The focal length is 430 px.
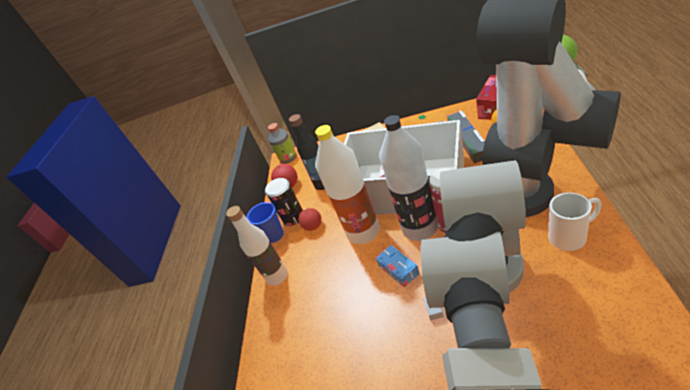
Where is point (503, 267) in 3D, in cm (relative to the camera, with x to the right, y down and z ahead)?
(21.5, 9.8, 57.2)

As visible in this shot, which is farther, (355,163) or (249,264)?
(249,264)

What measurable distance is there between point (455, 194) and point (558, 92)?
0.330 metres

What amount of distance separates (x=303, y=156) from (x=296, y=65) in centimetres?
56.7

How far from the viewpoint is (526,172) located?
866 millimetres

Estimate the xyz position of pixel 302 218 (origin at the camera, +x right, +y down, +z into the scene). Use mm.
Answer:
(-109, 61, 1085)

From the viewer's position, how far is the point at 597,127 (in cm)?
79.7

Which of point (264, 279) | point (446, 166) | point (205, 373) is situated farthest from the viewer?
point (446, 166)

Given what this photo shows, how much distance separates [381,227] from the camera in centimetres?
105.2

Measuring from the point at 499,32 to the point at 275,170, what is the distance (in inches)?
28.45

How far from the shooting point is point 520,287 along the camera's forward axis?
0.828m

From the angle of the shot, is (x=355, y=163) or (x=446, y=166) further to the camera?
(x=446, y=166)

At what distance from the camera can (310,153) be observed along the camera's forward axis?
1.139 meters

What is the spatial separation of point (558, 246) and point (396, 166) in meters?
0.373

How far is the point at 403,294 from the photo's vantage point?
2.937ft

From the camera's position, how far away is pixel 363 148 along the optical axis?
1.200 m

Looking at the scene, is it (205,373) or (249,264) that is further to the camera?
(249,264)

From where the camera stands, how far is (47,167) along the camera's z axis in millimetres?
2000

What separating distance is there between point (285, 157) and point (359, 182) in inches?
19.31

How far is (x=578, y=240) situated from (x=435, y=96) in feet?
3.188

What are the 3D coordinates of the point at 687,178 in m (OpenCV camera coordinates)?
(1.588, -0.075, 1.958)

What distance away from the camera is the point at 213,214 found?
2.831 meters

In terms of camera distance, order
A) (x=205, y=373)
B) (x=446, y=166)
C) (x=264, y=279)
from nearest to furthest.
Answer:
(x=205, y=373) < (x=264, y=279) < (x=446, y=166)
